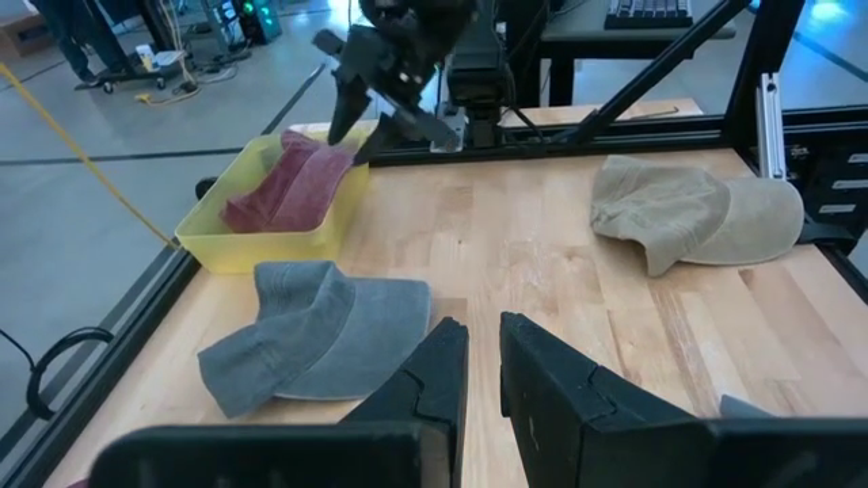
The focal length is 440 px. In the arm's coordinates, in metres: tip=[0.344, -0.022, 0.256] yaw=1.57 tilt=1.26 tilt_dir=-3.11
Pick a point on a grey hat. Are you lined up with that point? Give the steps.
Grey hat: pixel (335, 332)
Spot straight below the gripper: below the picture
Offset right in the picture: about -0.123 m
Offset up in the picture: about 0.191 m
Picture right, in the arm's axes = (cos(yaw), sin(yaw)) = (cos(1.57), sin(1.57)) = (0.001, 1.000)
Picture up, in the arm's axes = (-sin(yaw), cos(yaw)) = (-1.000, 0.001)
Move = offset right * picture right + offset up * picture up = -0.123 * (0.001, 1.000) + 0.191 * (-1.000, 0.001) = (-0.191, -0.123) m
Target = tip + move = (0.344, -0.022) + (-0.191, -0.123) = (0.153, -0.145) m
Distance to move = sqrt((-0.191)^2 + (-0.123)^2) = 0.227 m
Lined up (within 0.02 m)? 0.227 >= 0.02, so no
